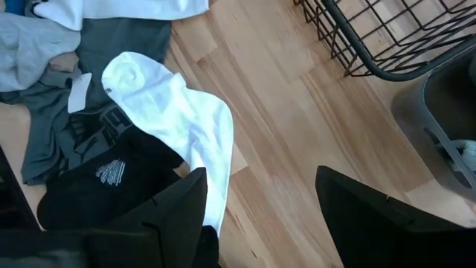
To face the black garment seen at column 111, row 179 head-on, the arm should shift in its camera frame down.
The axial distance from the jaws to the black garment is 15cm.
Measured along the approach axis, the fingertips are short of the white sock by 17cm.
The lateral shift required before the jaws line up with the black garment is 16cm to the left.
